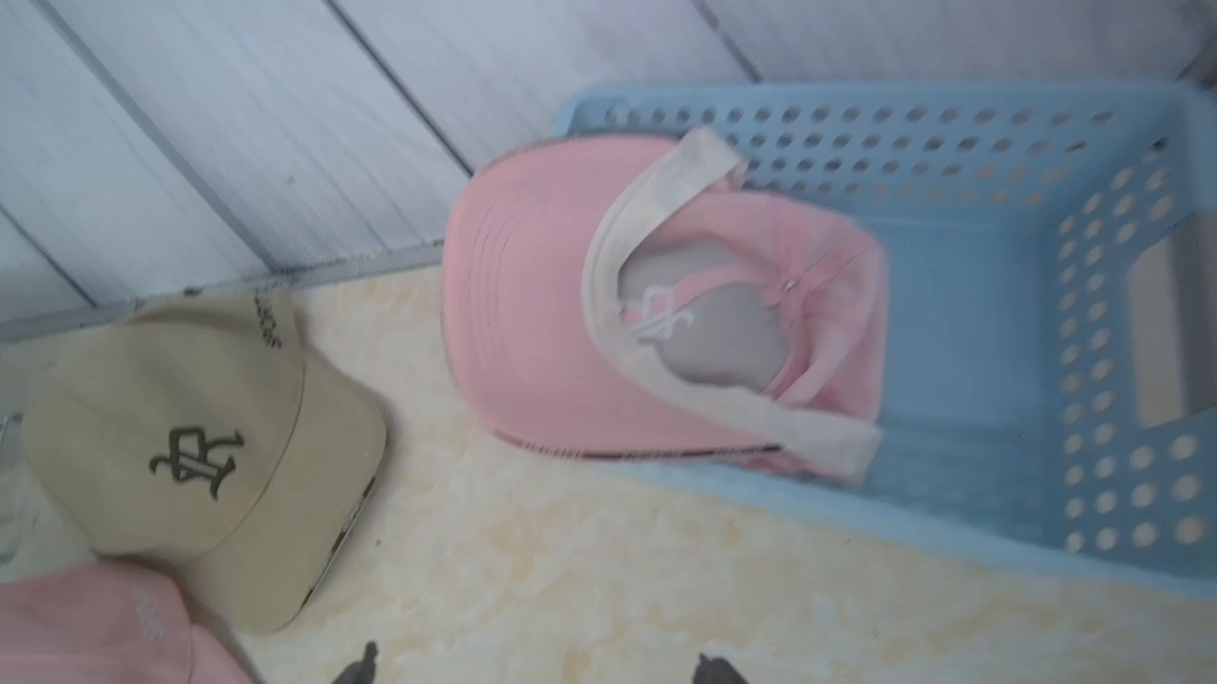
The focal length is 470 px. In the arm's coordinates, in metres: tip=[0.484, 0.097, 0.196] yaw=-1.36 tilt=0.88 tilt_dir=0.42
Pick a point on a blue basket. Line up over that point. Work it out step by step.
Blue basket: pixel (1010, 360)
Spot straight below the gripper: (622, 632)
Gap right in the picture ≈ 0.212 m
Gap up in the picture ≈ 0.124 m
Picture right, in the arm's axes = (cos(yaw), sin(yaw)) = (cos(-1.36), sin(-1.36)) = (0.209, -0.978)
Picture up, in the arm's axes = (-sin(yaw), cos(yaw)) = (0.978, 0.209)
Move = gap right × picture right + gap up × picture up = 0.212 × (0.209, -0.978) + 0.124 × (0.978, 0.209) = (0.166, -0.181) m
Goal = tip + move = (0.484, 0.097) + (0.166, -0.181) = (0.650, -0.084) m
Distance to move = √(0.166² + (-0.181)²) = 0.246 m
Lined up before moving (within 0.02 m)? 0.246 ≥ 0.02, so no
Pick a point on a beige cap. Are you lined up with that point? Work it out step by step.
Beige cap: pixel (191, 447)
Spot straight below the gripper: (622, 632)
Gap right in the picture ≈ -0.239 m
Gap up in the picture ≈ 0.091 m
Picture right, in the arm's axes = (cos(yaw), sin(yaw)) = (cos(-1.36), sin(-1.36)) = (0.209, -0.978)
Picture up, in the arm's axes = (-sin(yaw), cos(yaw)) = (0.978, 0.209)
Move = gap right × picture right + gap up × picture up = -0.239 × (0.209, -0.978) + 0.091 × (0.978, 0.209) = (0.039, 0.253) m
Goal = tip + move = (0.484, 0.097) + (0.039, 0.253) = (0.523, 0.350) m
Distance to move = √(0.039² + 0.253²) = 0.256 m
Lined up (within 0.02 m)? 0.256 ≥ 0.02, so no
